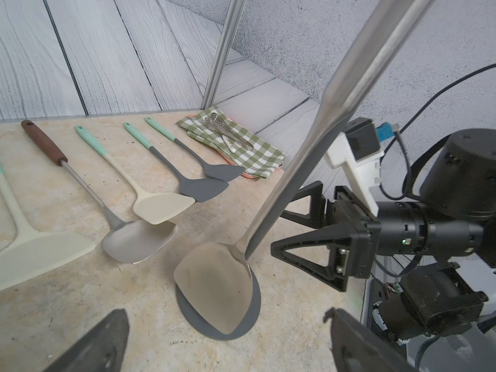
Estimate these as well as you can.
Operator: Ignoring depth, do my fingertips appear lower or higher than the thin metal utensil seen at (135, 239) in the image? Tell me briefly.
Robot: In the image, the fingertips appear lower than the thin metal utensil seen at (135, 239).
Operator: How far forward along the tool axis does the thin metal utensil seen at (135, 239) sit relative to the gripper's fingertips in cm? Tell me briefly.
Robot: Roughly 18.2 centimetres.
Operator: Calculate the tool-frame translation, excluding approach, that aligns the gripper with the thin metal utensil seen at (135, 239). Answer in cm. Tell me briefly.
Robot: Move the gripper 12.6 centimetres left and 10.1 centimetres down.
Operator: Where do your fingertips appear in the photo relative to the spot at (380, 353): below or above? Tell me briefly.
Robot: The fingertips appear above the spot at (380, 353) in the photo.
